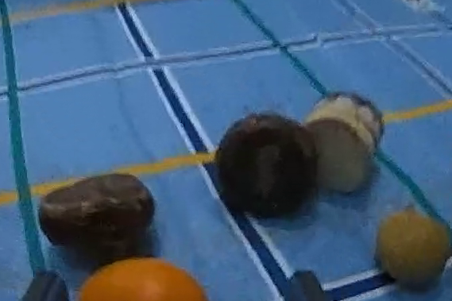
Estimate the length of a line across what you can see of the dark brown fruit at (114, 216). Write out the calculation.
Real size ≈ 3.8 cm
Edge pixels: (44, 234), (155, 207)
Size in the image = √((155 - 44)² + (234 - 207)²) = 114 px
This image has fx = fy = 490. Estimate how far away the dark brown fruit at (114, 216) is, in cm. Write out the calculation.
Depth = focal length · real size / size in the image = 490 · 3.8 / 114 = 16.3 cm
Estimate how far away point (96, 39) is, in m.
0.285
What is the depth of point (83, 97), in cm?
24.3
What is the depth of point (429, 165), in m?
0.202
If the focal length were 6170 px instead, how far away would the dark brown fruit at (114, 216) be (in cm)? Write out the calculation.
Depth = focal length · real size / size in the image = 6170 · 3.8 / 114 = 205.7 cm
